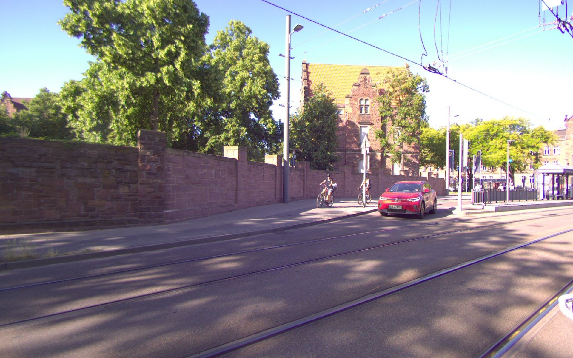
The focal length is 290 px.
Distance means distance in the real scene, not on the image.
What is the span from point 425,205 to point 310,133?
14101mm

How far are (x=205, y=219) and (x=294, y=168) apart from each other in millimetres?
10544

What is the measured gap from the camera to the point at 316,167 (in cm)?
2638

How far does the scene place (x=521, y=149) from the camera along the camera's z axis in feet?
151

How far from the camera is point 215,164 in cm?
1161

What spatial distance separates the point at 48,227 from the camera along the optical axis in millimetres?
7581

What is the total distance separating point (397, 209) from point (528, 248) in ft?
20.7

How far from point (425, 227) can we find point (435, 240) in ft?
8.23

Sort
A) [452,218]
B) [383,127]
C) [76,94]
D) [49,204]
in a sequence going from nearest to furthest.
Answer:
[49,204] → [452,218] → [76,94] → [383,127]

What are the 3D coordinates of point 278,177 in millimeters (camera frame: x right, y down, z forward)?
(-574, -211, 17107)

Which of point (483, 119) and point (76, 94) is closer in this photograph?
point (76, 94)

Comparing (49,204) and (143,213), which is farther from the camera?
(143,213)

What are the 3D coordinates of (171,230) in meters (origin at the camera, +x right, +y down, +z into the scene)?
(-3.16, 1.27, 7.90)

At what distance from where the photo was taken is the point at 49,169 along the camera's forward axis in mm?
7652

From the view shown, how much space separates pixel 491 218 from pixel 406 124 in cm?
2641

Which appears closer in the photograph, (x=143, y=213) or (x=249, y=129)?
(x=143, y=213)

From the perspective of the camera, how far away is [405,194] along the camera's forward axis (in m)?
13.1

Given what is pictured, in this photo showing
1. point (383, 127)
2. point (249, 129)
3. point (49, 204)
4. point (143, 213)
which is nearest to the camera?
point (49, 204)

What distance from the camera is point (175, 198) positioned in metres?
9.63

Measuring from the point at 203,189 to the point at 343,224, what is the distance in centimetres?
525

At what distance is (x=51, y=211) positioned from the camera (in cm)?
769

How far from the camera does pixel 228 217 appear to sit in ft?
33.7

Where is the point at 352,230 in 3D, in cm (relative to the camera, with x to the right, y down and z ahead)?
(196, 147, 908)
